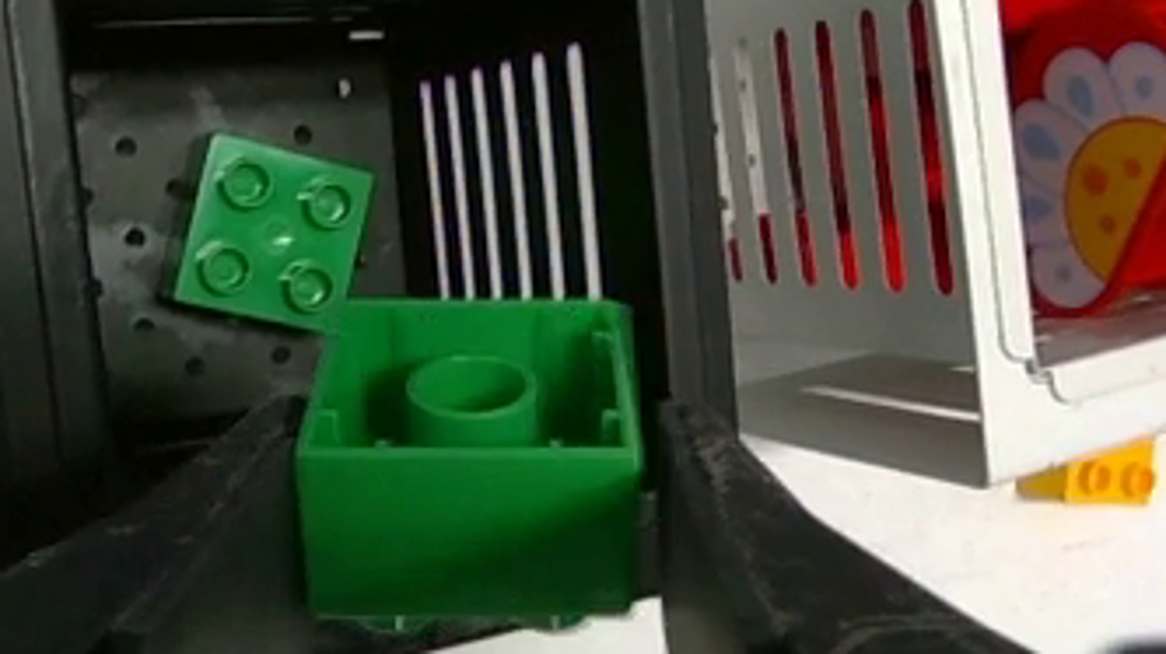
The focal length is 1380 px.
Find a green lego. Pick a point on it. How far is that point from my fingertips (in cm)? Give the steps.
Where the fingertips would meet: at (488, 433), depth: about 14.9 cm
Green lego: at (474, 466), depth: about 13.6 cm
Forward = object depth - fingertip depth = 13.6 - 14.9 = -1.3 cm
Right of the fingertips: about -0.1 cm
Down from the fingertips: about 0.2 cm
Distance = sqrt(forward^2 + right^2 + down^2) = sqrt((-1.3)^2 + (-0.1)^2 + 0.2^2) = 1.3 cm
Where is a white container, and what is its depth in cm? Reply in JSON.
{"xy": [849, 166], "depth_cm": 25.0}
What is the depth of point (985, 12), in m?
0.211
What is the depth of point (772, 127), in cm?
27.3
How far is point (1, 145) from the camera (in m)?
0.154
